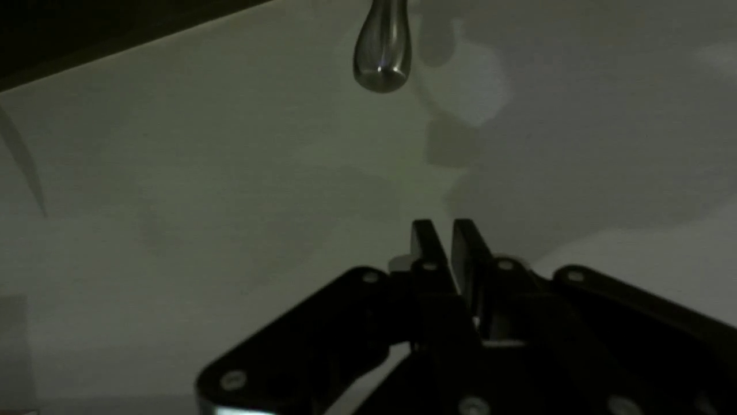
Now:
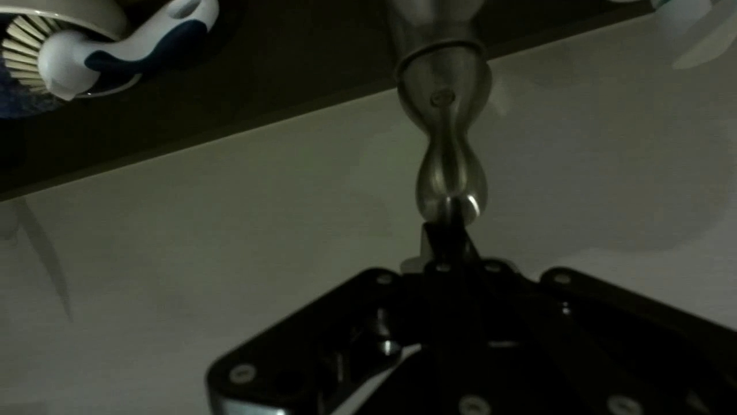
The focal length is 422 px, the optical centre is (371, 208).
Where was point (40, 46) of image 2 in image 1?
out of view
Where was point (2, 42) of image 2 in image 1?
out of view
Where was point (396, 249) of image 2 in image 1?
[363, 136]
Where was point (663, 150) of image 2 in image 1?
[631, 26]
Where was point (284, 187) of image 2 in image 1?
[253, 77]
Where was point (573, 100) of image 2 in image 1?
out of view
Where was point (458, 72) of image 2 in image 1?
out of view
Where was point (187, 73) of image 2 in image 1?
out of view
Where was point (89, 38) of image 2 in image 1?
out of view
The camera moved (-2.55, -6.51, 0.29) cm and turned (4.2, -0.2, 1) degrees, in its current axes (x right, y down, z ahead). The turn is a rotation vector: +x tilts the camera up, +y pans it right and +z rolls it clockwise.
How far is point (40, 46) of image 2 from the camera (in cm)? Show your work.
In image 1: out of view, so can't triangulate
Depth by eye ≈ 30.0 cm
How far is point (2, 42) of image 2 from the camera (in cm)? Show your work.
In image 1: out of view, so can't triangulate
Depth by eye ≈ 29.6 cm
